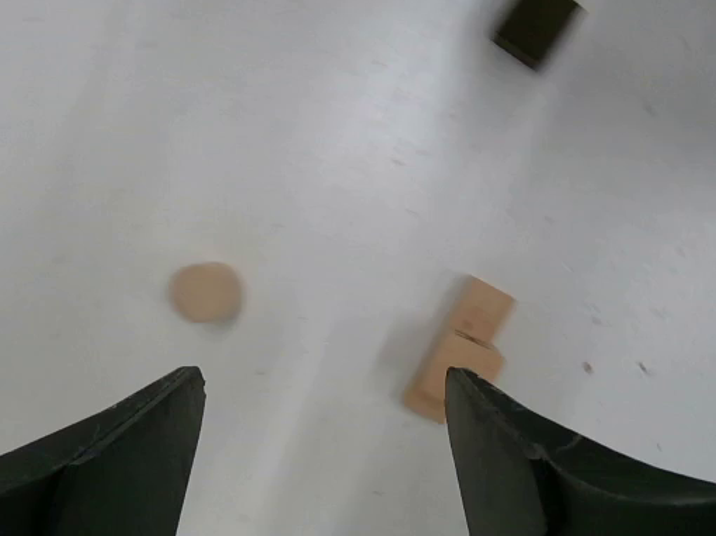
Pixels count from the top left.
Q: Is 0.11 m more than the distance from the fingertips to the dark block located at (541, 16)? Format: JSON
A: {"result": false}
